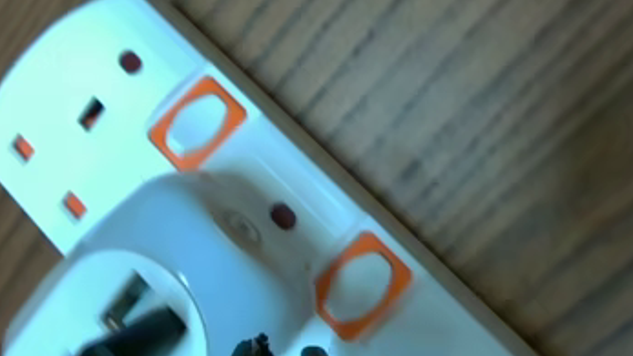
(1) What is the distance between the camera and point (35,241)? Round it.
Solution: Approx. 19 centimeters.
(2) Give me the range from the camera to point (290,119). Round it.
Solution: Approx. 16 centimeters.
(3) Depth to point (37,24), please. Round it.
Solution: Approx. 18 centimeters.
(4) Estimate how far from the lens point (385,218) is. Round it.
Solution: Approx. 15 centimeters.
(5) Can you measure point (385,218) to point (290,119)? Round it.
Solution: Approx. 4 centimeters.
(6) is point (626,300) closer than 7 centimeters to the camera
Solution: Nope.
